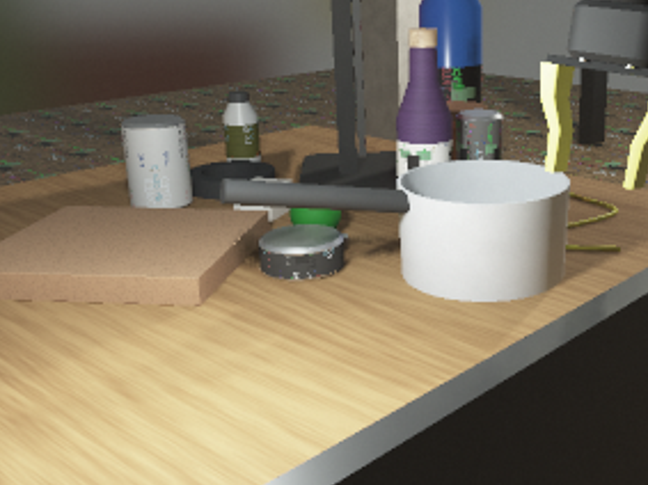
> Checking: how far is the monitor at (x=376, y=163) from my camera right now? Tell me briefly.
I'd say 1.272 meters.
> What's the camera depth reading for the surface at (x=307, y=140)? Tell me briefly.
1.483 meters, roughly.
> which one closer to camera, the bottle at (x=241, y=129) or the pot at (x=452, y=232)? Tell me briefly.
Pretty sure it's the pot.
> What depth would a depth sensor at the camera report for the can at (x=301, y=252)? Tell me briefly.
I'd estimate 0.856 meters.
